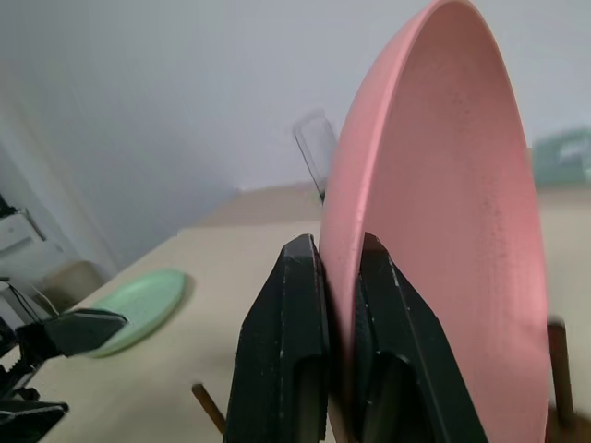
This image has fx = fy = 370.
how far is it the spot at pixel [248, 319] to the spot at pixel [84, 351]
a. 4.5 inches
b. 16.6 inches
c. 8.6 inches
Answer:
c. 8.6 inches
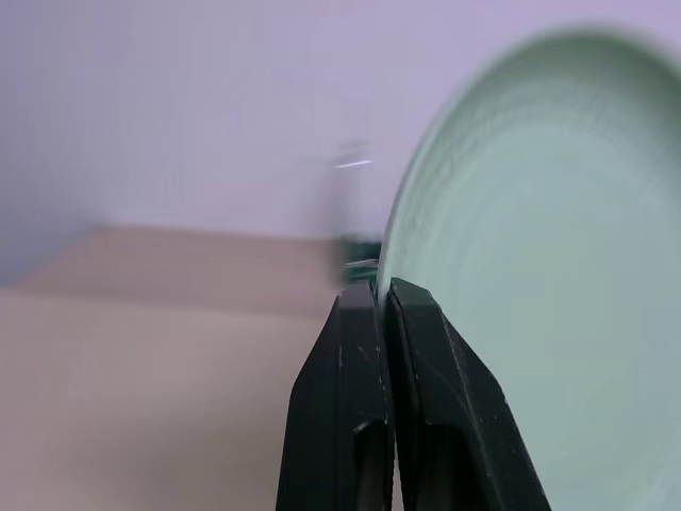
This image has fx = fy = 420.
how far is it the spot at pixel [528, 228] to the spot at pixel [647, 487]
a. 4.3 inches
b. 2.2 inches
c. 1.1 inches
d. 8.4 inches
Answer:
a. 4.3 inches
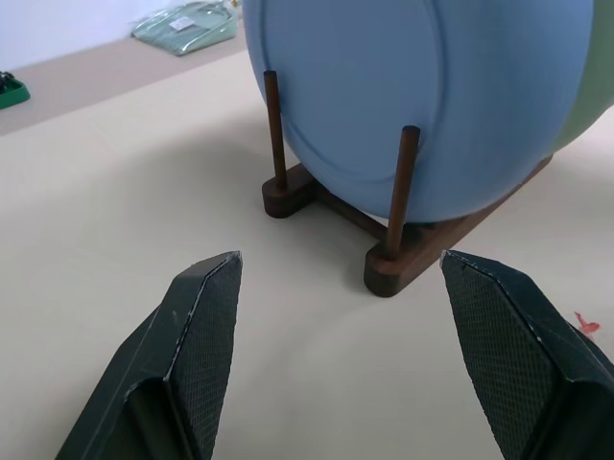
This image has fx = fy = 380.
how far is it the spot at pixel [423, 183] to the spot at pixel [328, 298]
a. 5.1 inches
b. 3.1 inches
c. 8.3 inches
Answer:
b. 3.1 inches
